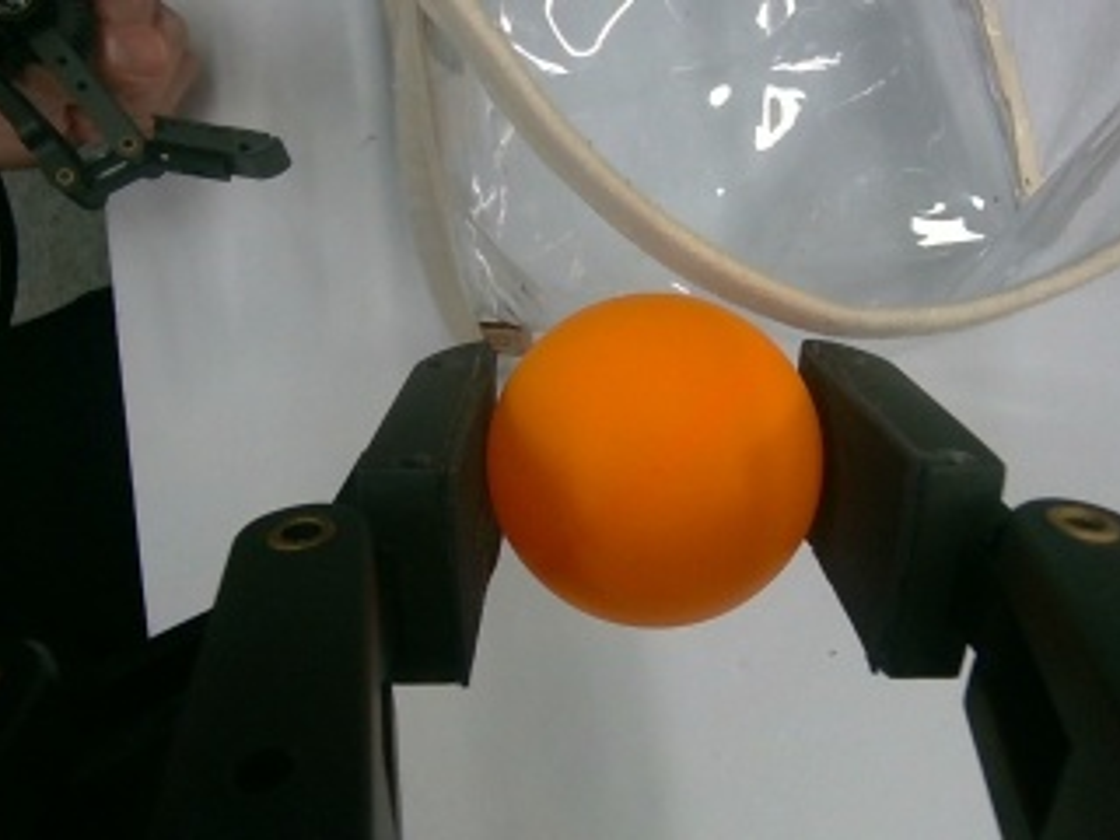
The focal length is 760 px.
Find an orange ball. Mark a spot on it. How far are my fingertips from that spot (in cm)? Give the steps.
Where the fingertips would meet: at (653, 464), depth ≈ 11.2 cm
Orange ball: at (652, 442), depth ≈ 8.8 cm
Ahead = object depth - fingertip depth = 8.8 - 11.2 = -2.4 cm
Right of the fingertips ≈ -0.2 cm
Down from the fingertips ≈ -0.4 cm
Straight-line distance = √(ahead² + right² + down²) = √((-2.4)² + (-0.2)² + (-0.4)²) = 2.4 cm
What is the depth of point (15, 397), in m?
0.462
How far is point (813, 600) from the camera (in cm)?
29.7
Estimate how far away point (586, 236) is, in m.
0.326
